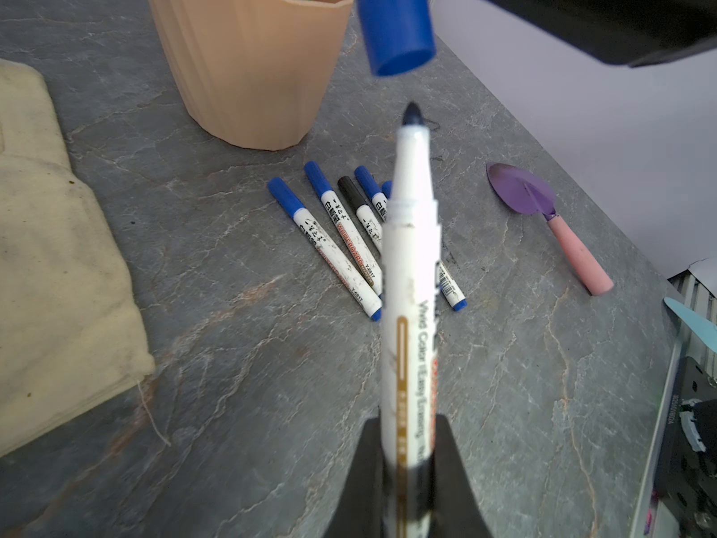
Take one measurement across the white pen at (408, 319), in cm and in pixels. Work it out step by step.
True size ≈ 1.2 cm
Edge pixels: (381, 319), (435, 320)
Size in the image = √((435 - 381)² + (320 - 319)²) = 54 px
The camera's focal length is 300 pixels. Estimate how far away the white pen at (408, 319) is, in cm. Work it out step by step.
Distance = focal length × true size / size in the image = 300 × 1.2 / 54 = 6.7 cm
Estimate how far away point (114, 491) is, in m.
0.14
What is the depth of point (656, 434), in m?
0.30
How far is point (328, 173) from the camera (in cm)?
29.0
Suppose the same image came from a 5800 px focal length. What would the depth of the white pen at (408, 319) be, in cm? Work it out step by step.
Distance = focal length × true size / size in the image = 5800 × 1.2 / 54 = 128.9 cm
